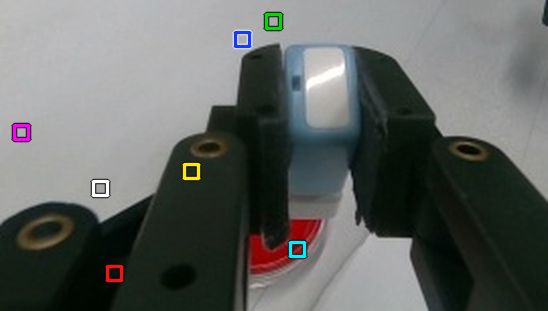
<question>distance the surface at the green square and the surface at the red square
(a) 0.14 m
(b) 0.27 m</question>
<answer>b</answer>
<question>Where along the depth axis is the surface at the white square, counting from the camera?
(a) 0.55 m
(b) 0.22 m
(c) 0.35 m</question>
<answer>b</answer>
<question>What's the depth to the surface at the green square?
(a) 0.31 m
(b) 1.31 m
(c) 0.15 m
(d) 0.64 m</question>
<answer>a</answer>
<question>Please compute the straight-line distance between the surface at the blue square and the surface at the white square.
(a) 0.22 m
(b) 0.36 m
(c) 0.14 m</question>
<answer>c</answer>
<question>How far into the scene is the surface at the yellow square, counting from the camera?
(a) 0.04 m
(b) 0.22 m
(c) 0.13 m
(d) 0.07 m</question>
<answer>d</answer>
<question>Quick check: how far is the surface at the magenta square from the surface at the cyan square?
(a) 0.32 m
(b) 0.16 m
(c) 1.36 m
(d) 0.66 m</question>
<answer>b</answer>
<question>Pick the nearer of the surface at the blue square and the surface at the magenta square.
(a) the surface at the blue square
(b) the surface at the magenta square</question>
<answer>b</answer>
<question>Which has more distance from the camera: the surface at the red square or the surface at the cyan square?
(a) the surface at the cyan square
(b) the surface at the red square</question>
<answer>a</answer>
